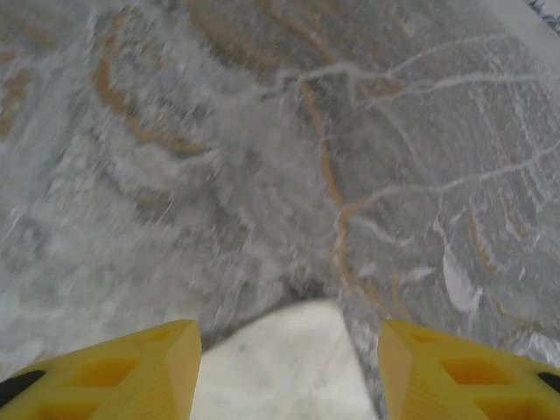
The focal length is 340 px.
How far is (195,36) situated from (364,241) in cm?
9.6

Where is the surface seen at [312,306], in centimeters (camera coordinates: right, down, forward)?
(1.1, 3.6, 13.0)

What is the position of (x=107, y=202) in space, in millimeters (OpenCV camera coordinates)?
(-59, -3, 114)

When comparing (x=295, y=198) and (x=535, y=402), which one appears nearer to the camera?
(x=535, y=402)

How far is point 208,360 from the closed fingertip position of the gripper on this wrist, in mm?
45

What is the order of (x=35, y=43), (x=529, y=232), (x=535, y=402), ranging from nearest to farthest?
(x=535, y=402), (x=35, y=43), (x=529, y=232)

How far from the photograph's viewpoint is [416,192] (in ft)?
0.449

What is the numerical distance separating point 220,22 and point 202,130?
39mm

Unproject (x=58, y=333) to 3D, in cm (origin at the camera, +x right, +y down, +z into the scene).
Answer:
(-7.5, 4.1, 11.2)

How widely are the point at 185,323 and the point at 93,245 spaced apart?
0.050 m

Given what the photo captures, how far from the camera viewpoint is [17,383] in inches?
2.37

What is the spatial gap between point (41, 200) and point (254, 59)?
0.085 m

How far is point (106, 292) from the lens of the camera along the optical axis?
115 millimetres

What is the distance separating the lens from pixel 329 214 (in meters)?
0.130

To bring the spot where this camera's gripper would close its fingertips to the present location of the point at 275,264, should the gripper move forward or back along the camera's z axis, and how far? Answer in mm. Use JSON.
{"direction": "forward", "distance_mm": 34}

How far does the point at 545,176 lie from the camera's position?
15.0 cm

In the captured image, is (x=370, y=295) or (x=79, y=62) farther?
(x=370, y=295)

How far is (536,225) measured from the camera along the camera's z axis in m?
0.150

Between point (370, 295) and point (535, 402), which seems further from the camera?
point (370, 295)

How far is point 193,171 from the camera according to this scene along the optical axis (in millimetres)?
119

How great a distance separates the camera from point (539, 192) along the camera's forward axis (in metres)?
0.149

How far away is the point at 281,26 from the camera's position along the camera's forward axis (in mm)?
123

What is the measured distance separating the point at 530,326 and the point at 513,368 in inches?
4.45

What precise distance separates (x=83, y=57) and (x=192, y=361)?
10.1cm

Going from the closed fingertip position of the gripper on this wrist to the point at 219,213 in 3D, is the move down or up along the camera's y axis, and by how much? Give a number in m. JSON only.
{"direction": "up", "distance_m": 0.034}

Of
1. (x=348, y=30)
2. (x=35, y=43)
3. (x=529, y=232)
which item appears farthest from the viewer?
(x=529, y=232)

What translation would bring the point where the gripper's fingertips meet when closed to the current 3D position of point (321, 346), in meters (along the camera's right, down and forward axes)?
(0.013, 0.017, 0.039)
